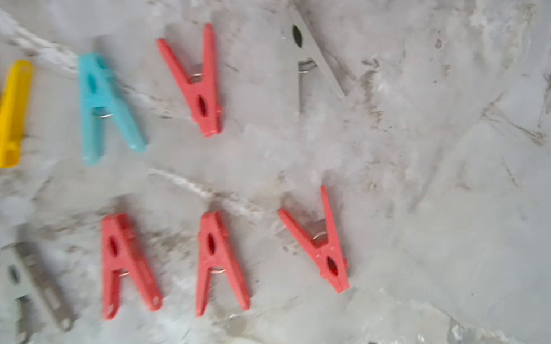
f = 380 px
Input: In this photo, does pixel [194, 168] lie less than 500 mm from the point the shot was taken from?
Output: Yes
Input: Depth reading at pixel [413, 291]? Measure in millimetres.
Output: 220 mm
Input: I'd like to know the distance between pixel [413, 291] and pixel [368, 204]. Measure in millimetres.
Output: 56 mm
